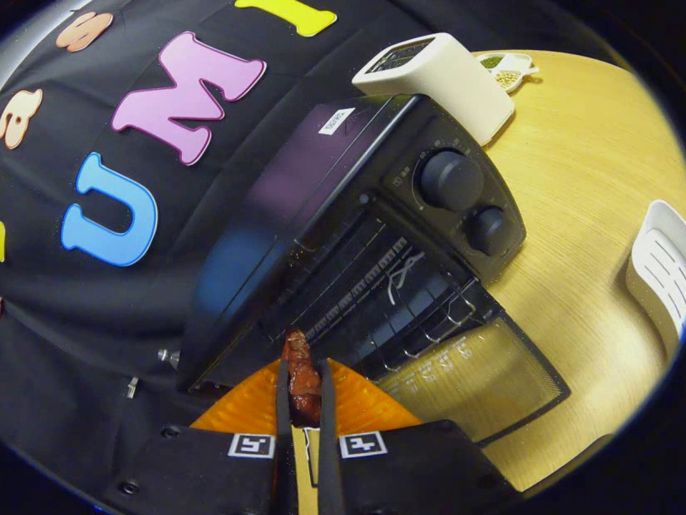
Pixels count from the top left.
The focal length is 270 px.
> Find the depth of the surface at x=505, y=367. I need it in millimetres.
185 mm.
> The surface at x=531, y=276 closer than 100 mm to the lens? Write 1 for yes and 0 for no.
0
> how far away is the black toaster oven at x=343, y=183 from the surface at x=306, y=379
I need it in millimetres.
105 mm.
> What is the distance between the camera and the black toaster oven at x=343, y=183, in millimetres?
126 mm.
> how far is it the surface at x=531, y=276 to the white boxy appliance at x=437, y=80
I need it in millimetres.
251 mm.
